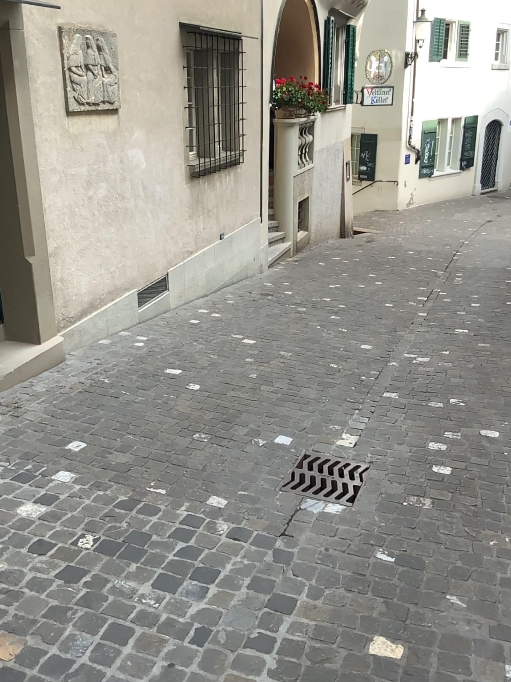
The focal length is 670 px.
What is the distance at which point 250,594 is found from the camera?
8.24 ft

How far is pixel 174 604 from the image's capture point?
242cm

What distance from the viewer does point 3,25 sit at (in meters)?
4.05

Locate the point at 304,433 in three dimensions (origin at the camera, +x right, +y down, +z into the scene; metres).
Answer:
(0.29, 0.55, 4.04)

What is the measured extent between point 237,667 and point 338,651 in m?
0.34

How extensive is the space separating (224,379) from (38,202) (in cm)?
183

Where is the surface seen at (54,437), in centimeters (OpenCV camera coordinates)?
(-111, 53, 372)

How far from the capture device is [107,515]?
9.71 feet

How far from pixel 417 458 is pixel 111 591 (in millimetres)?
1920

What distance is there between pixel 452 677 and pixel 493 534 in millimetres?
950

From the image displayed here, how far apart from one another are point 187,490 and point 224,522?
33cm

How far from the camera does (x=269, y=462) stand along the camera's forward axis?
3632mm

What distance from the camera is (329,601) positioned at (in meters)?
2.49

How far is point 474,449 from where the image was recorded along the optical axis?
3843 millimetres

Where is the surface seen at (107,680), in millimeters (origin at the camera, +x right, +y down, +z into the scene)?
(-446, 1023, 2065)

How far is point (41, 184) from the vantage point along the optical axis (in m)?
4.79

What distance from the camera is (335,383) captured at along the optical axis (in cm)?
491
